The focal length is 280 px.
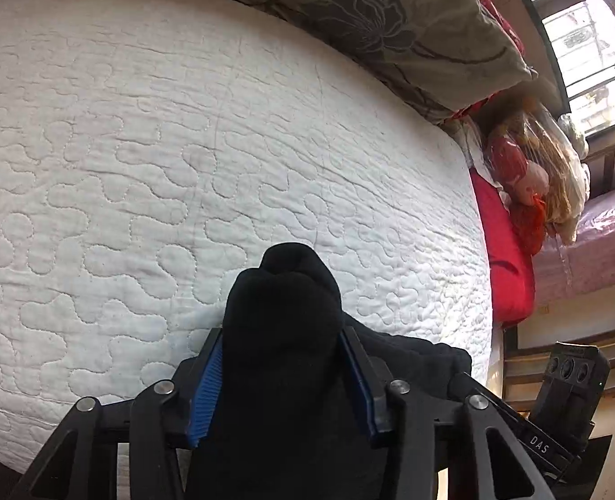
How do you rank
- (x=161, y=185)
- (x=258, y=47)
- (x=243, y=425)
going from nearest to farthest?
(x=243, y=425) → (x=161, y=185) → (x=258, y=47)

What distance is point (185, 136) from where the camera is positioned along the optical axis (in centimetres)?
15.7

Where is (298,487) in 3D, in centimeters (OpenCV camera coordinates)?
(-0.1, 11.3, 9.6)

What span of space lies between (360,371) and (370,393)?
11mm

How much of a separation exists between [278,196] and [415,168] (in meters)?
0.244

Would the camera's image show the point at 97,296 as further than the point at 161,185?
No

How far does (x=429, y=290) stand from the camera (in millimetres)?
294

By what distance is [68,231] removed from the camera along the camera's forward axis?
4.06 inches

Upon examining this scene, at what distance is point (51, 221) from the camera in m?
0.097

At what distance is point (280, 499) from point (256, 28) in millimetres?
413

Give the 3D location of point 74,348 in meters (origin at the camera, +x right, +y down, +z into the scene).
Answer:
(-0.114, 0.048, 0.094)

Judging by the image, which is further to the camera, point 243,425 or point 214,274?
point 214,274

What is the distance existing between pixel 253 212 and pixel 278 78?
0.494 feet

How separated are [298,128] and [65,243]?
19.5 cm

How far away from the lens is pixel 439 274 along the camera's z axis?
1.039ft

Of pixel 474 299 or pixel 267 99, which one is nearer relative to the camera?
pixel 267 99

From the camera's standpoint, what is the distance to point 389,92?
1.325ft

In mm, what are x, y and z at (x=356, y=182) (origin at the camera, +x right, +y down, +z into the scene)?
(46, -63, 253)

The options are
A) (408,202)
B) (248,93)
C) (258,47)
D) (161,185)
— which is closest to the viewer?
(161,185)

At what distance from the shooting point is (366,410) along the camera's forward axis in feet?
0.216

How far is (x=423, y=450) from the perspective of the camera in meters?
0.047

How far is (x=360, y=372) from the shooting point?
81mm

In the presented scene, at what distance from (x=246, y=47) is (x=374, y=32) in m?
0.224
